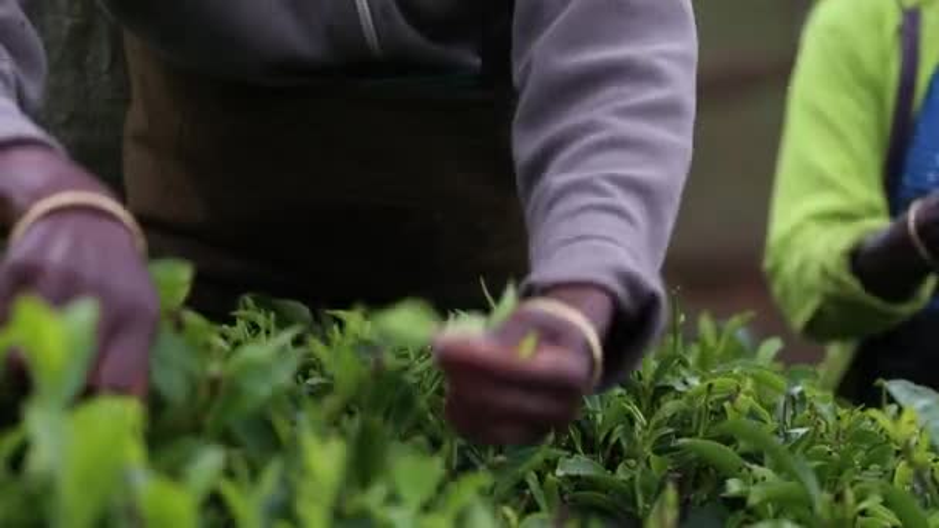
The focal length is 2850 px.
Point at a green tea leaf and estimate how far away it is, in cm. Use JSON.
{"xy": [776, 454], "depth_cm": 179.1}
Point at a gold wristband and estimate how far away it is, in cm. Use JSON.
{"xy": [79, 203], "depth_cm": 153.3}
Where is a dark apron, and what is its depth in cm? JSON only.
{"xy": [325, 187], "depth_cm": 236.4}
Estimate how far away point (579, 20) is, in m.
1.906
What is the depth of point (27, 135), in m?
1.615
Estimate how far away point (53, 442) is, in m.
1.335
